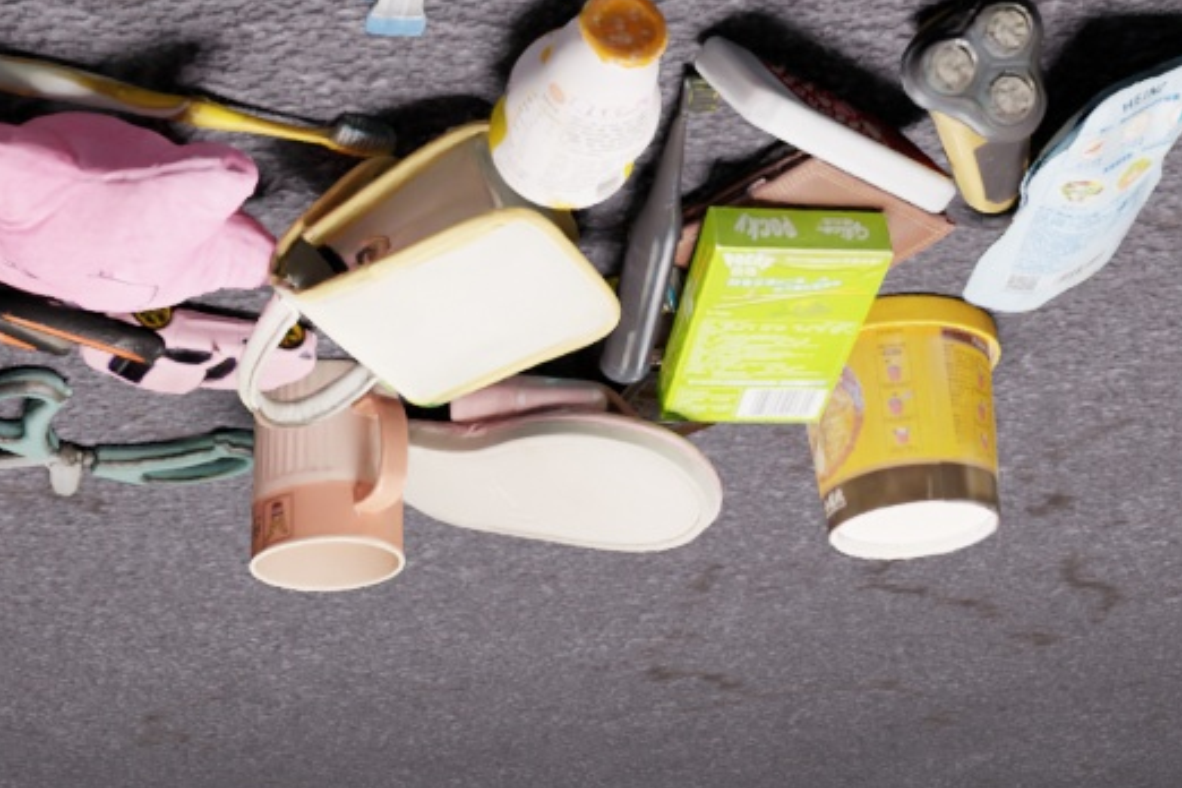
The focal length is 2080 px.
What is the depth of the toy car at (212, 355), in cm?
107.0
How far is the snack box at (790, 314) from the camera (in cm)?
100.8
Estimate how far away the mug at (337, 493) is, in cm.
112.6
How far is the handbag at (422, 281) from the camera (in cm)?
95.3
